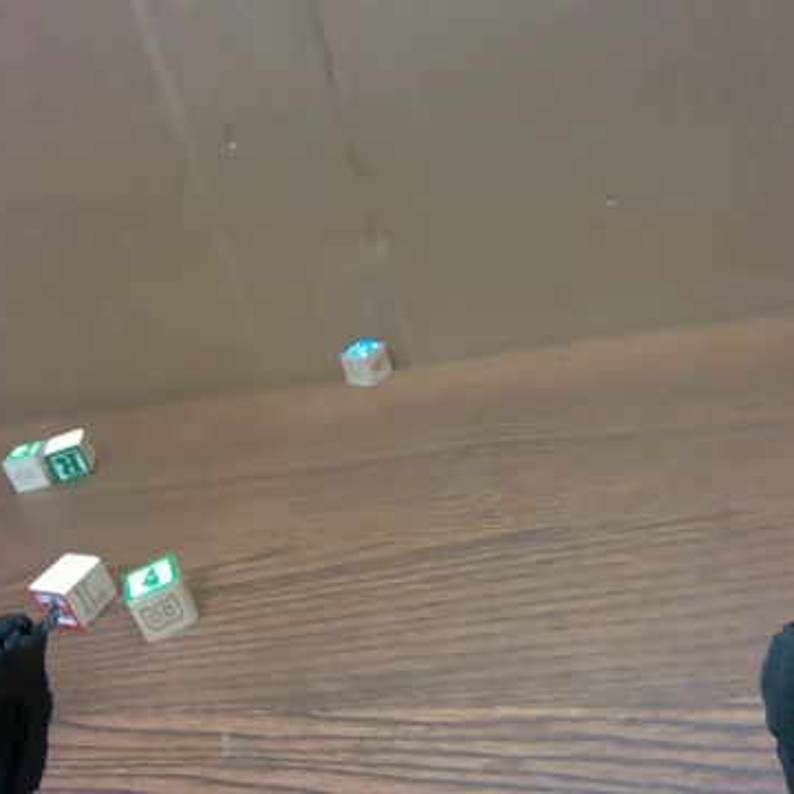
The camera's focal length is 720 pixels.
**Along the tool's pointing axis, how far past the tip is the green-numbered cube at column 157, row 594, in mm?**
230 mm

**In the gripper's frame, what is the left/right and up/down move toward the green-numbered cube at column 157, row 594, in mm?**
Left: 144 mm and down: 185 mm

